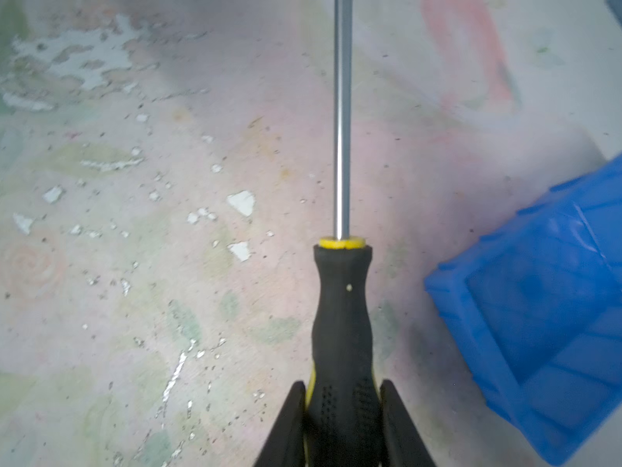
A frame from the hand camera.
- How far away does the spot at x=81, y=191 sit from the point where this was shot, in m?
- 0.207 meters, roughly.
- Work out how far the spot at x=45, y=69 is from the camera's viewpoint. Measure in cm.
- Close to 21.7 centimeters.
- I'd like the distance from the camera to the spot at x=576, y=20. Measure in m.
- Looks like 0.274 meters.
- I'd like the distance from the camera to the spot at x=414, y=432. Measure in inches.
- The spot at x=414, y=432 sits about 2.6 inches away.
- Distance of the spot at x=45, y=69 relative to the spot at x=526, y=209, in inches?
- Best guess: 15.8 inches.
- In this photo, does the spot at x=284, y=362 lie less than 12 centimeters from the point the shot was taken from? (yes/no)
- no
